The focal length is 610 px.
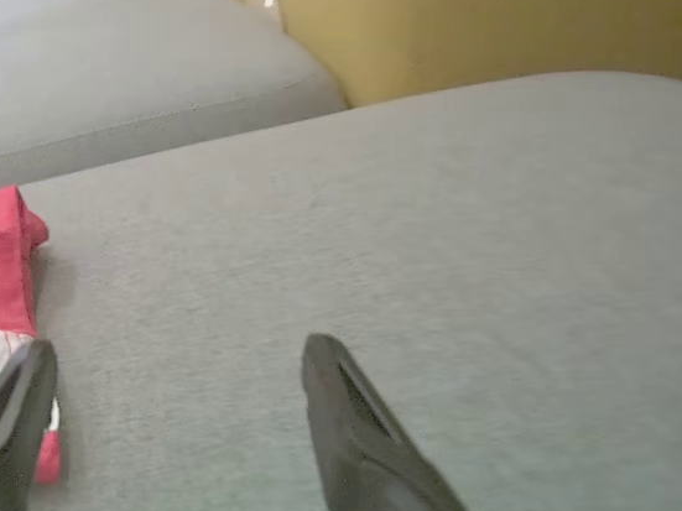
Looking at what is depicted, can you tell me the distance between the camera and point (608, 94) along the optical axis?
0.437 m

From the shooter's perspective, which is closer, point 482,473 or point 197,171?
point 482,473

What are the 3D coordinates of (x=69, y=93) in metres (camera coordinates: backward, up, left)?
(-0.621, 0.177, 0.285)

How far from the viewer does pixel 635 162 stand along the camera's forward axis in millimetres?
335

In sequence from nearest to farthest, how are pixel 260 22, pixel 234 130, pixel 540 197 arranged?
pixel 540 197
pixel 234 130
pixel 260 22

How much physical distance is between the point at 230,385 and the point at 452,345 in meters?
0.076

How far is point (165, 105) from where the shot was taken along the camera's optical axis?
23.95 inches

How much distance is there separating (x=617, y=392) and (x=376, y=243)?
0.350 feet

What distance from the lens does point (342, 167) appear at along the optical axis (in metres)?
0.345

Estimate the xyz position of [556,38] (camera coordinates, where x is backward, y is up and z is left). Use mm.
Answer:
(-632, 192, -185)

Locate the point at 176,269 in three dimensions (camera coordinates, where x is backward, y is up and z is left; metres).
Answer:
(-0.261, -0.005, 0.071)

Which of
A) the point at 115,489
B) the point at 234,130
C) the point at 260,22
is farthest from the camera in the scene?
the point at 260,22

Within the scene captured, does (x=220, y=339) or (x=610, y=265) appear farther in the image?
(x=610, y=265)

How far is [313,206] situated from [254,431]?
0.145 m

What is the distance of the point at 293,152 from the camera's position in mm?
373

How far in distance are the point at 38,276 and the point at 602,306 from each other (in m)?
0.225

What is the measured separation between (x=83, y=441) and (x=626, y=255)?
0.696ft

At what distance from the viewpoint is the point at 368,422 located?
0.296ft

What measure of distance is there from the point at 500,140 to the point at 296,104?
0.330 metres

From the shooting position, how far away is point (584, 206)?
11.77 inches

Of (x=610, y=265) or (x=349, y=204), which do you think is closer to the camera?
(x=610, y=265)

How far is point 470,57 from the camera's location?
0.615m

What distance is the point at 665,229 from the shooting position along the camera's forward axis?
0.923ft
